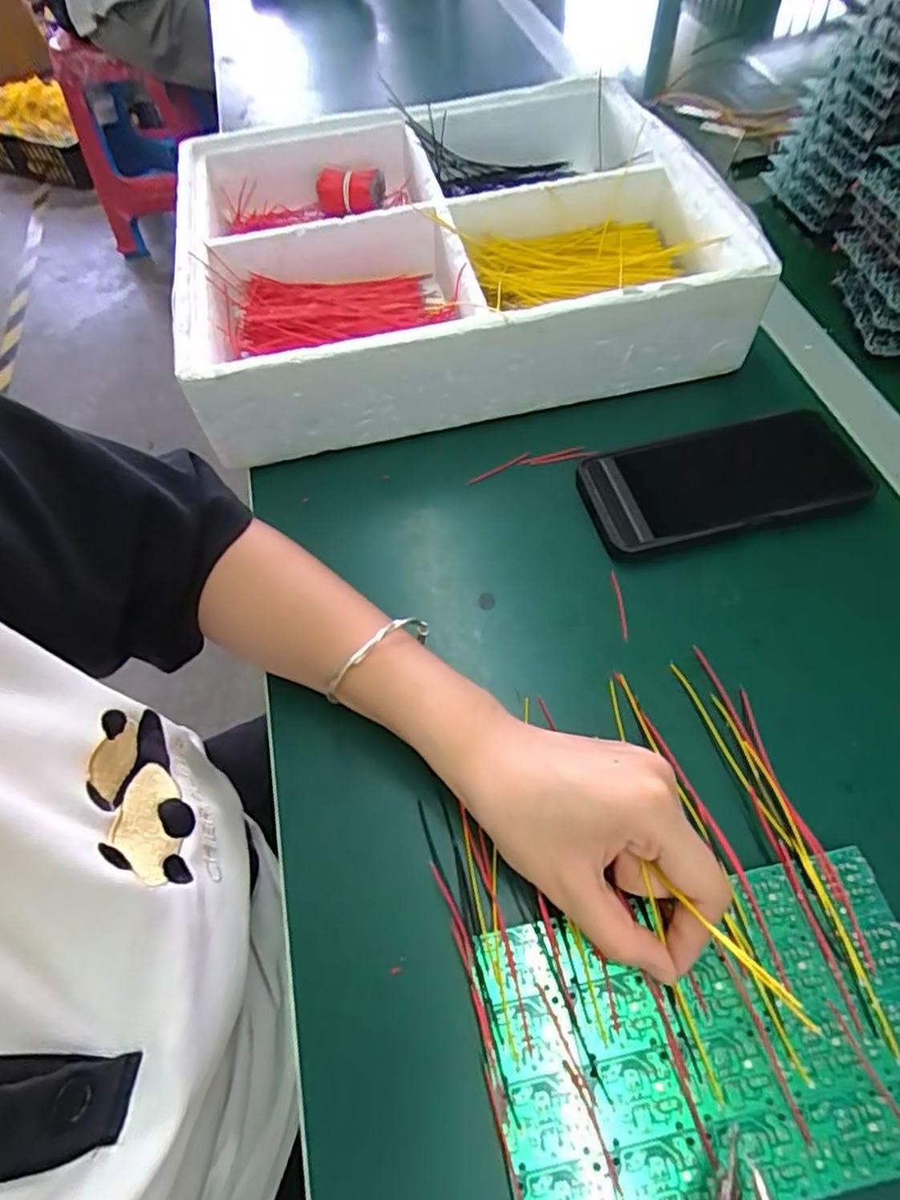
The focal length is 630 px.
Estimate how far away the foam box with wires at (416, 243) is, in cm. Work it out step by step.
Edges: (172, 356), (766, 238)
True span ~ 46.6 cm
Apparent span = sqrt((766 - 172)**2 + (356 - 238)**2) = 606 px
Distance = focal length * true span / apparent span = 630 * 46.6 / 606 = 48.4 cm
